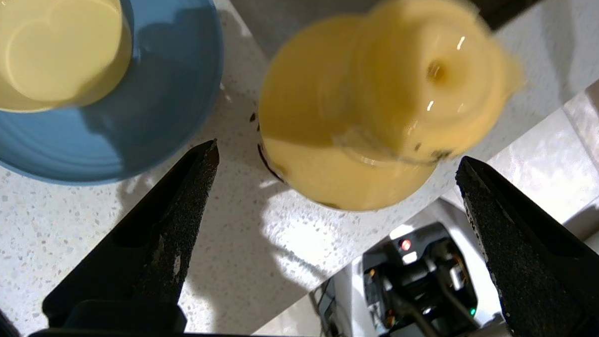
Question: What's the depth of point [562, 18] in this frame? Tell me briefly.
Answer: Measured from the camera, point [562, 18] is 31.9 cm away.

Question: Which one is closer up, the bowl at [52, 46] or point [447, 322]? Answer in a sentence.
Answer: In this photo, of the bowl at [52, 46] and point [447, 322], the one closer to the camera is the bowl at [52, 46].

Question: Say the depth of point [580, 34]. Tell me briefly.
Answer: Point [580, 34] appears at a camera distance of 32.0 cm.

